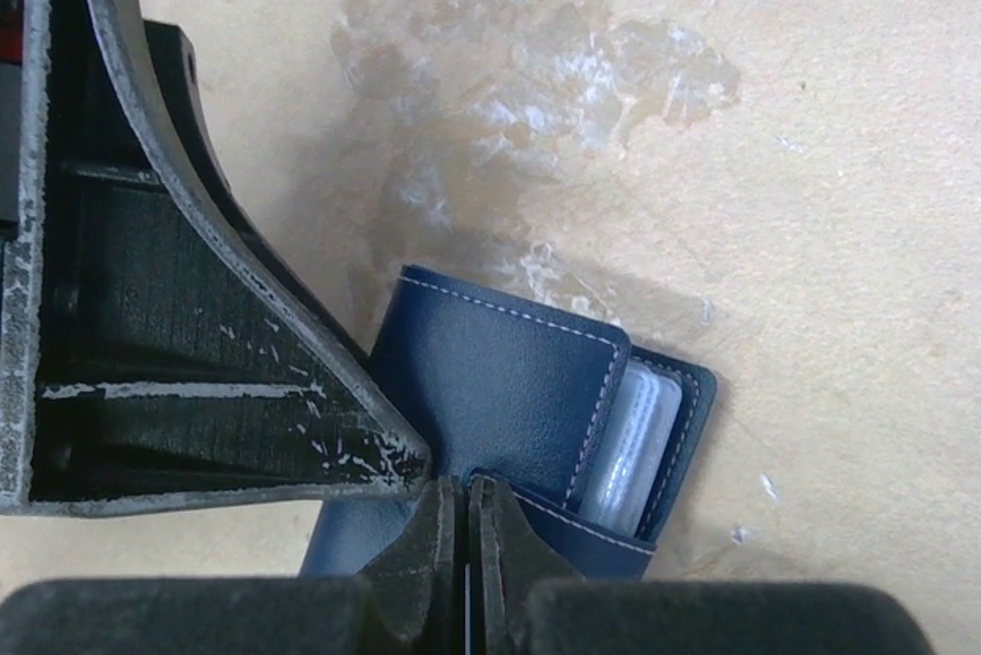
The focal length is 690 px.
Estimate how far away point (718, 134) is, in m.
0.174
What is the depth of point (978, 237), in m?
0.151
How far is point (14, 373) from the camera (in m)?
0.113
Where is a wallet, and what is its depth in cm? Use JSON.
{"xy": [500, 370], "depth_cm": 15.6}
